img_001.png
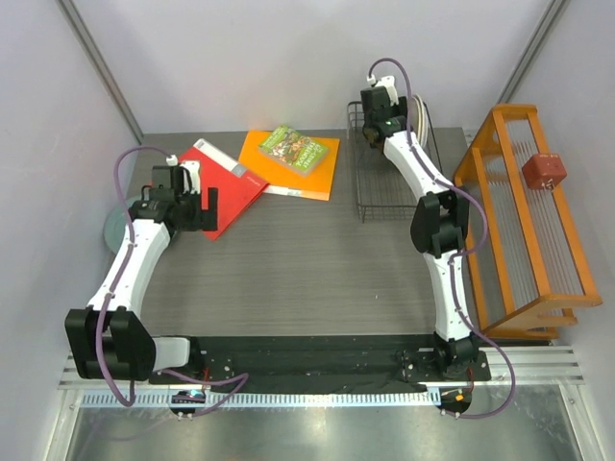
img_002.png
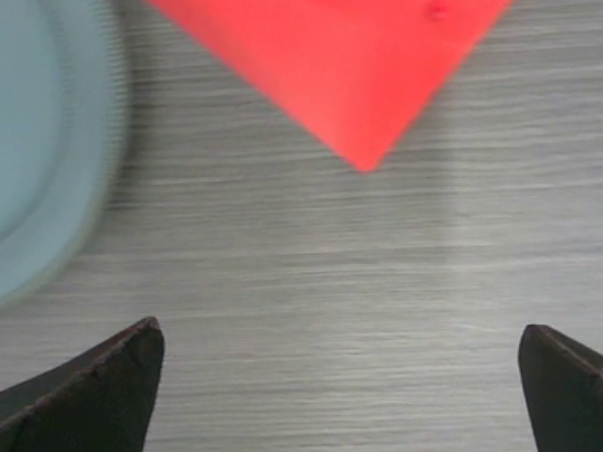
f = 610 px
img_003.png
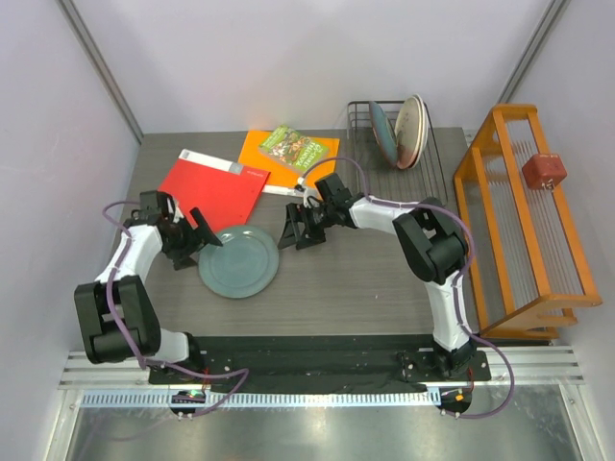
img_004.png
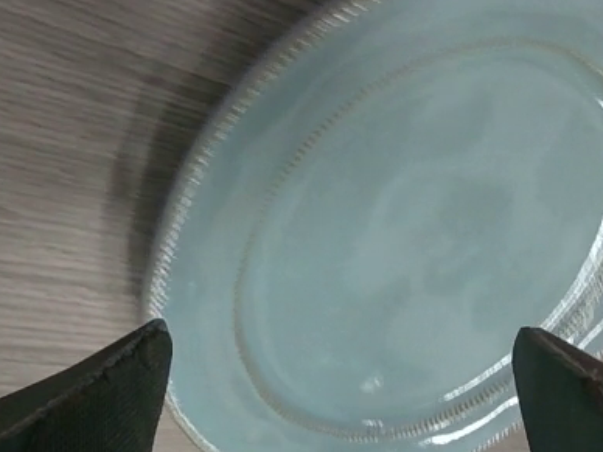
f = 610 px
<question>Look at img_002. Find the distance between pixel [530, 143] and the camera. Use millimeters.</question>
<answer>272</answer>
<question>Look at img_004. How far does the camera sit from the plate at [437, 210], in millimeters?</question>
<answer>219</answer>
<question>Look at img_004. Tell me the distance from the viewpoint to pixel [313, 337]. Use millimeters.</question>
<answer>229</answer>
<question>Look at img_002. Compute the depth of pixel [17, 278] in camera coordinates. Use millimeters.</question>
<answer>290</answer>
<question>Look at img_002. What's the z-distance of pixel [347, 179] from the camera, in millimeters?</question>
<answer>286</answer>
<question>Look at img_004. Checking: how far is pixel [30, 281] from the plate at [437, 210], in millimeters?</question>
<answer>134</answer>
